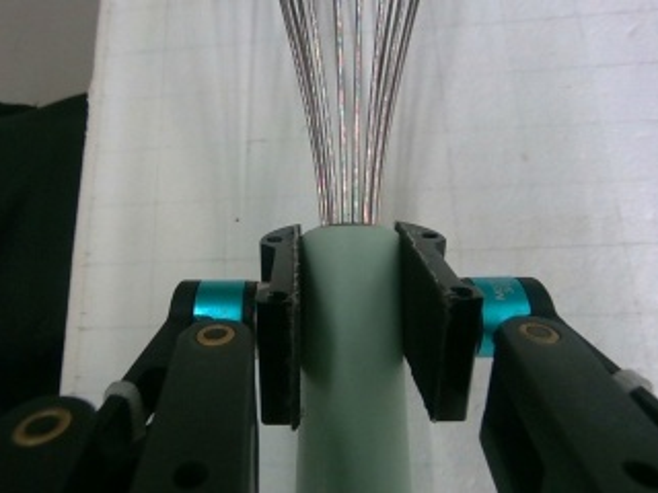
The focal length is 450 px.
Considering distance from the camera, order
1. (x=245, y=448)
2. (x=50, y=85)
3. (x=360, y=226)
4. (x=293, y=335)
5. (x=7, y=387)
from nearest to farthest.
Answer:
(x=245, y=448) → (x=293, y=335) → (x=360, y=226) → (x=7, y=387) → (x=50, y=85)

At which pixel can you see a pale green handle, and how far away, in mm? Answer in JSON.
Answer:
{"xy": [350, 422], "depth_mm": 80}

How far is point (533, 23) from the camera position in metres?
0.153

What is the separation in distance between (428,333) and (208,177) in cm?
9.6

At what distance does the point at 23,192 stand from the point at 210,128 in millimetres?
183

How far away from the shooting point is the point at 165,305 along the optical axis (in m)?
0.136

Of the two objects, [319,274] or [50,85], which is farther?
[50,85]

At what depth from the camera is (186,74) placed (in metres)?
0.154

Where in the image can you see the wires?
(350, 101)

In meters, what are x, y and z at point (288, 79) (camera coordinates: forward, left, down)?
(0.152, 0.014, -0.057)

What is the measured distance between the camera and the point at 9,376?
0.836 ft

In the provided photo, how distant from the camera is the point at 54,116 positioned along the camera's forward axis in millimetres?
284

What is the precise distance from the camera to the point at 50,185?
10.23 inches

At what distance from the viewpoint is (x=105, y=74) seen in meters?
0.156

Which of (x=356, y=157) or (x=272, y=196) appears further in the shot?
(x=272, y=196)

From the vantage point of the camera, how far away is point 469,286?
7.3cm

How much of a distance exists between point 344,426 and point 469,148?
0.324ft

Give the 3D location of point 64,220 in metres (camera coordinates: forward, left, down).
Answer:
(0.258, 0.159, -0.015)
